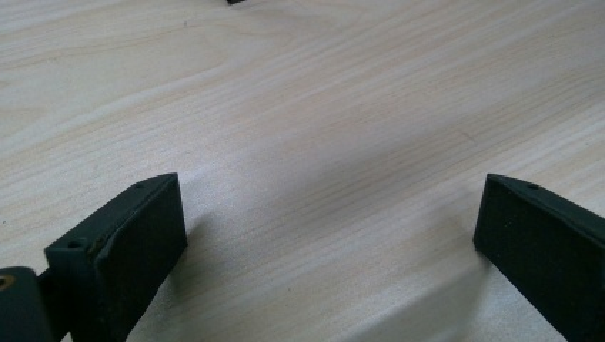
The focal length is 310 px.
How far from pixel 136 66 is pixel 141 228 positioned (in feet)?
0.307

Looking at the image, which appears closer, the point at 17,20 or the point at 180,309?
the point at 180,309

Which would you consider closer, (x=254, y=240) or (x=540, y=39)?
(x=254, y=240)

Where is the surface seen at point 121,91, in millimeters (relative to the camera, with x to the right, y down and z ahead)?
(-74, -33, 127)

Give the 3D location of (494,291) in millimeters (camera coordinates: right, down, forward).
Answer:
(58, 37, 93)

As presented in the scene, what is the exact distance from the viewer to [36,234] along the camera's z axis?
0.102 meters

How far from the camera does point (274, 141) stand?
11.6cm

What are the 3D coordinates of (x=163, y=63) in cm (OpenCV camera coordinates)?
(-6.0, -4.7, 13.4)

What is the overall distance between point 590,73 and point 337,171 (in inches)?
4.67

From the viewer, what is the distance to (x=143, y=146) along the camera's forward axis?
0.116 metres

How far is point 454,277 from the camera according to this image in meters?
0.095

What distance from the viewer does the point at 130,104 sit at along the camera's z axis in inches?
4.88

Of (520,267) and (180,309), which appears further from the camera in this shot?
(180,309)

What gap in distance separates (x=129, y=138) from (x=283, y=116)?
5.9cm

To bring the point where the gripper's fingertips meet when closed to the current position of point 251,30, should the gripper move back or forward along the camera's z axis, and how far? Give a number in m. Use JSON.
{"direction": "forward", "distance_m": 0.029}

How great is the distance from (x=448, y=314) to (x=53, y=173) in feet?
0.463

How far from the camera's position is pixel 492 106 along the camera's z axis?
123mm

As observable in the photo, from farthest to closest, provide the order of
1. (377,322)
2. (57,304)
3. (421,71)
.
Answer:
1. (421,71)
2. (377,322)
3. (57,304)

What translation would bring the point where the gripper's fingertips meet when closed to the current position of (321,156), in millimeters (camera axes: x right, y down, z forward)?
(-3, -13, 0)

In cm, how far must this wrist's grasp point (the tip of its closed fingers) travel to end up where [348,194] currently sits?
0.9

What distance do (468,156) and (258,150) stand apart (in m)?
0.077

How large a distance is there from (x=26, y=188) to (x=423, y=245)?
0.452ft

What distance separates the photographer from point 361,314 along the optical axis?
0.298 feet

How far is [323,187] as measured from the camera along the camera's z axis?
0.108 meters

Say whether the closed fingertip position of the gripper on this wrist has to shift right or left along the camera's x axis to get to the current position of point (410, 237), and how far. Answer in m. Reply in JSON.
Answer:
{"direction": "right", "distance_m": 0.025}

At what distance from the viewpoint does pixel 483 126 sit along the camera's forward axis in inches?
4.69

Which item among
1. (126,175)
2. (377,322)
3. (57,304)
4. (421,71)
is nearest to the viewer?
(57,304)
